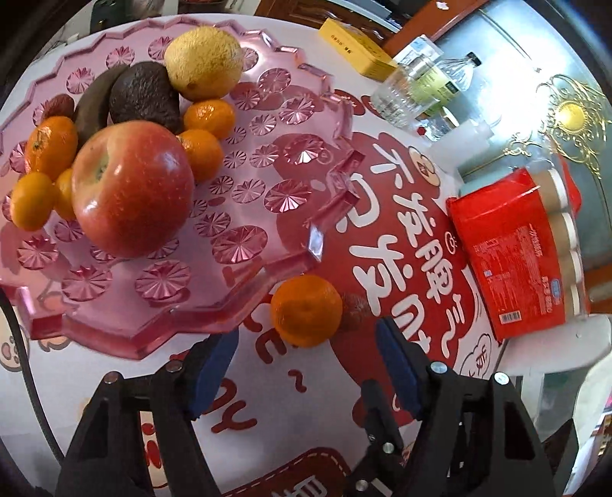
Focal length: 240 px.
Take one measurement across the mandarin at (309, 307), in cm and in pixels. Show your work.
Real size ≈ 4.6 cm
Edge pixels: (276, 330), (336, 290)
Apparent size = √((336 − 276)² + (330 − 290)²) = 72 px
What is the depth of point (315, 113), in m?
0.16
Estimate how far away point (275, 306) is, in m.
0.14
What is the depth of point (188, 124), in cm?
13.2
